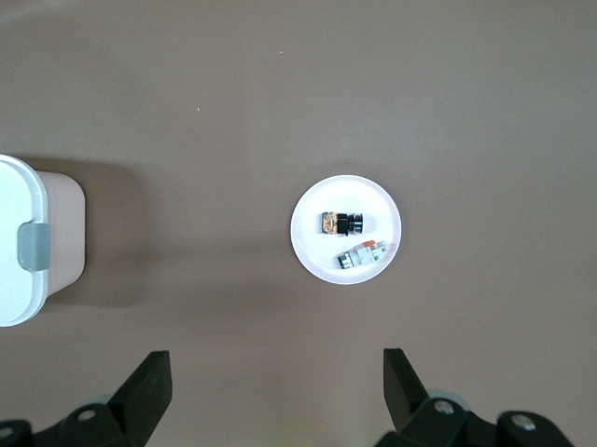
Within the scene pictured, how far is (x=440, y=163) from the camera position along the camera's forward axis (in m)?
0.607

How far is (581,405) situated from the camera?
0.647 m

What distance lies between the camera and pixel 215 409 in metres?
0.664

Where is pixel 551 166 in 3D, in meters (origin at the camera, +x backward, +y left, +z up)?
(-0.603, -0.424, 0.099)

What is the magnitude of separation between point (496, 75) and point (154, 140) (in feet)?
1.910

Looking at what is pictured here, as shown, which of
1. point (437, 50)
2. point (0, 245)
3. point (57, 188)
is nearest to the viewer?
point (0, 245)

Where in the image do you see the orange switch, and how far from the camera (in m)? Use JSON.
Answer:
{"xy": [341, 223], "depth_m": 0.597}

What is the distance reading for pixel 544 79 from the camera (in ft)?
1.930

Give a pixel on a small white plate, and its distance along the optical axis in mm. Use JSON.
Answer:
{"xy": [312, 244], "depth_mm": 621}

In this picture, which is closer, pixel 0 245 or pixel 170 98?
pixel 0 245

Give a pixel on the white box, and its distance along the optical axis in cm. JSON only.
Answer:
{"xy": [19, 200], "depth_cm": 47.1}

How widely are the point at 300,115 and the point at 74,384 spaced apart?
64.2 cm

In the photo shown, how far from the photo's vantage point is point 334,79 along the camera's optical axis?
0.596m

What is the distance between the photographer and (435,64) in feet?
1.935

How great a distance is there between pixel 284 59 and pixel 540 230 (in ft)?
1.719

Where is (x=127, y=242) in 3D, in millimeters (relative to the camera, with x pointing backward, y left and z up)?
(-634, 305, -31)

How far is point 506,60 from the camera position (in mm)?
586

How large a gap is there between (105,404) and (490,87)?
67.1 cm

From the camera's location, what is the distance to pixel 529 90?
591mm

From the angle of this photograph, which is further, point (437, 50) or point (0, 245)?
point (437, 50)
